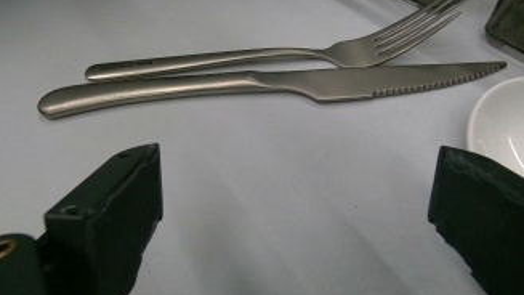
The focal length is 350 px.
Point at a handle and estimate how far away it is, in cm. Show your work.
Position in the image: (76, 100)
Edge pixels: (38, 105), (255, 78)
Apparent size = sqrt((255 - 38)^2 + (105 - 78)^2) = 219 px
Actual size ≈ 10.8 cm
Distance = focal length * actual size / apparent size = 350 * 10.8 / 219 = 17.3 cm
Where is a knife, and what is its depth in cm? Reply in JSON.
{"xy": [337, 84], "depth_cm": 16.5}
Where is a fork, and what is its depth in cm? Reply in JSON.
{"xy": [366, 52], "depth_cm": 17.9}
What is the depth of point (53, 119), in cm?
17.1
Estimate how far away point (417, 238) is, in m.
0.120
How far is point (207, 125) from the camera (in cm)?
16.0
